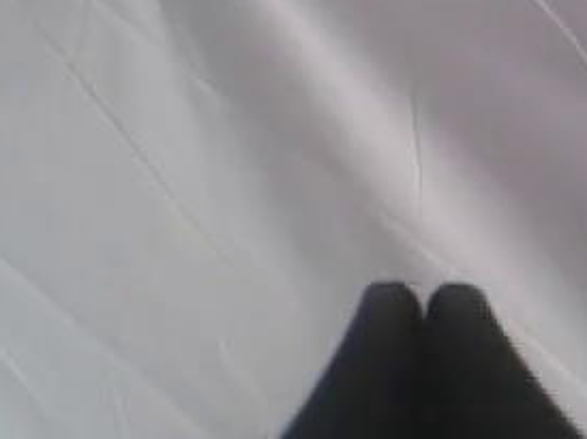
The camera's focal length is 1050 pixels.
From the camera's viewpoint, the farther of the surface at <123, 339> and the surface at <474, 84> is the surface at <123, 339>.
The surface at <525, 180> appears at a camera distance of 78.7 cm.
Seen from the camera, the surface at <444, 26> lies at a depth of 79.1 cm.
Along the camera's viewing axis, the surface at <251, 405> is 88.5 cm out.
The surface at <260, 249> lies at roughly 85.5 cm from the camera.
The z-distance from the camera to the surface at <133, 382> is 91.5 cm.
